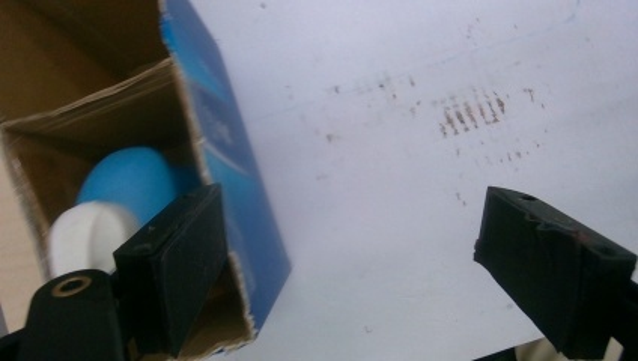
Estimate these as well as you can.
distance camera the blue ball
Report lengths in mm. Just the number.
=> 173
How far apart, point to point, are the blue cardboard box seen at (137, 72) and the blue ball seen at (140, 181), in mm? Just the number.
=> 213
